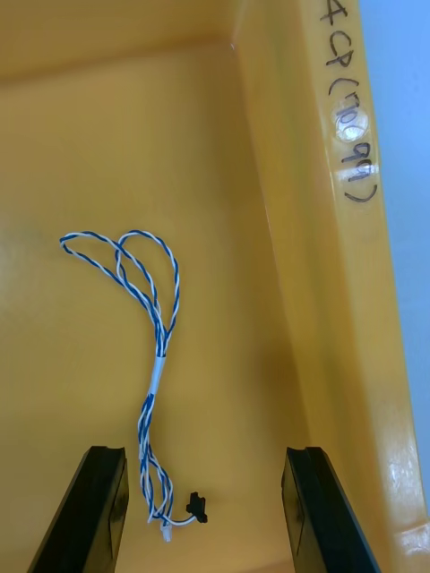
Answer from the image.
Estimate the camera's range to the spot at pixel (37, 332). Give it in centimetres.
16.7 centimetres
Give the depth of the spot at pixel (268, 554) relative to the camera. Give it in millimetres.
193 millimetres
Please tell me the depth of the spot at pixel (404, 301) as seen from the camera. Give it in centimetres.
18.3 centimetres
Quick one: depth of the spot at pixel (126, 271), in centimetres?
16.7 centimetres
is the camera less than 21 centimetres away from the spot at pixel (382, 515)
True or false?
true
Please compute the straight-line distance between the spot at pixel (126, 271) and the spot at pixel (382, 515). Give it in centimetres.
14.0 centimetres
